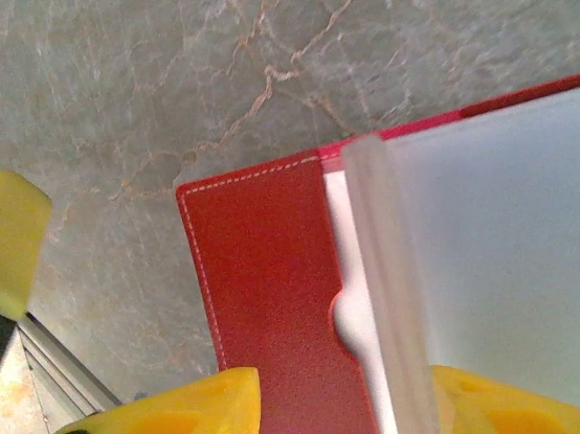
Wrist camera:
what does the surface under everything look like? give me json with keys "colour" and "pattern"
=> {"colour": "grey", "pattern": "marble-like with brownish veins"}
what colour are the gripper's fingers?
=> yellow
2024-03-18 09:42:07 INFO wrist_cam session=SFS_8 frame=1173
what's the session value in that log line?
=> the session value is SFS_8.
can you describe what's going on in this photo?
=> a red leather-like cover with pale stitching lies open on a grey, veined stone-look surface, with white and pale sheets inside it. a blurry, pale strip stands out in front of it, and yellow gripper fingers show along the bottom and left edges.
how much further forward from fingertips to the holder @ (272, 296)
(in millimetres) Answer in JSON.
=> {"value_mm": 41}
